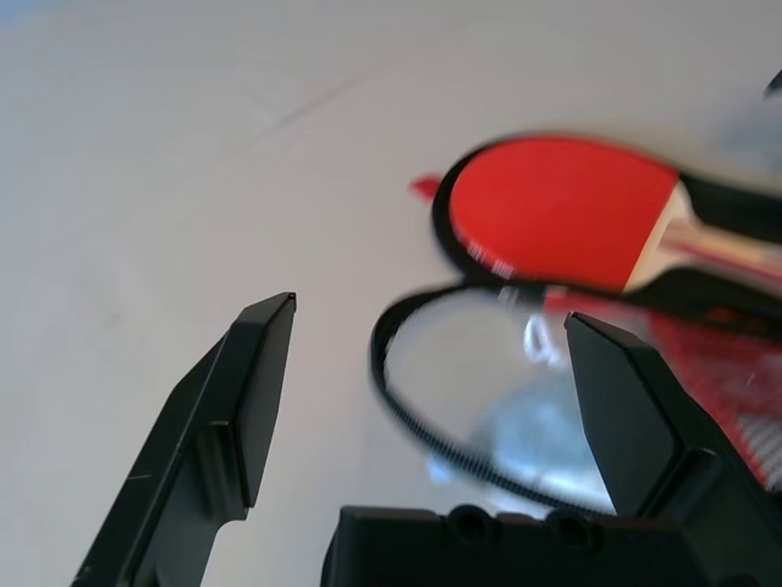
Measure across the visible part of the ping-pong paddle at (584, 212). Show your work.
Physical size ~ 18.1 cm
Endpoints: (451, 195), (731, 232)
Size in the image = sqrt((731 - 451)**2 + (232 - 195)**2) = 282 px
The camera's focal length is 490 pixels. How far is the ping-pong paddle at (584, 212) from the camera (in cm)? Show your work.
Depth = focal length * physical size / size in the image = 490 * 18.1 / 282 = 31.5 cm
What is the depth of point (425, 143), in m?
0.39
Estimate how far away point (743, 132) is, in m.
0.35
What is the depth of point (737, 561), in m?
0.07
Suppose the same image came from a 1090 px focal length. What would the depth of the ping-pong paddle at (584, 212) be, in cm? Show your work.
Depth = focal length * physical size / size in the image = 1090 * 18.1 / 282 = 70.0 cm
